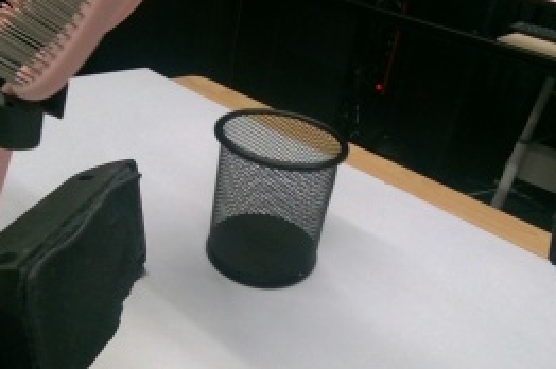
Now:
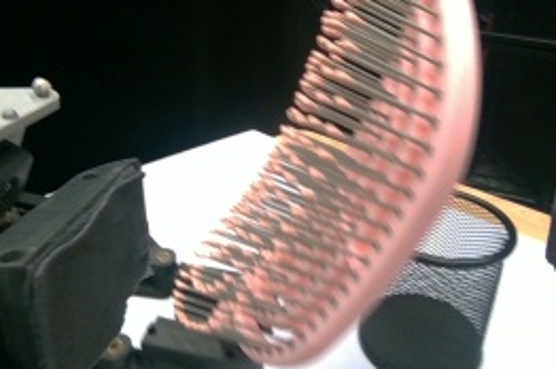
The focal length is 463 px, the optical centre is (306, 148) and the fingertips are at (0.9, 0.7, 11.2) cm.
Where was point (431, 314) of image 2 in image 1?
[276, 231]
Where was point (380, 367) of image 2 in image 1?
[220, 268]
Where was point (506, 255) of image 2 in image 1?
[338, 163]
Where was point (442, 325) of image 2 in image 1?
[283, 237]
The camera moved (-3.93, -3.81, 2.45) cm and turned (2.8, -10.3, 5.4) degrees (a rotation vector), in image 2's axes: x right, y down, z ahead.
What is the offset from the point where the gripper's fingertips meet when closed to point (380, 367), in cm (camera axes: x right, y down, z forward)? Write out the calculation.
Match in image 1: (220, 268)
Lens distortion: small
Without the rotation = (220, 268) rotated by (-2.8, 10.3, -5.4) degrees = (316, 294)
Shift in y = 294 - 367 = -73 px
Pixels from centre = 294 - 148 = 146 px
Depth = (focal length × move down - pixels from centre × move ahead) / shift = (463 × (-3.81) - 146 × 2.45) / (-73) = (-1764.03 - 357.7) / (-73) = -2121.73 / (-73) = 29.1 cm
Right of the camera ≈ 4.7 cm
Down from the camera ≈ 13.9 cm
Offset = (right, down, depth) - fingertips = (4.7, 13.9, 29.1) - (0.9, 0.7, 11.2) = (3.8, 13.2, 17.9) cm
Between the fingers? no
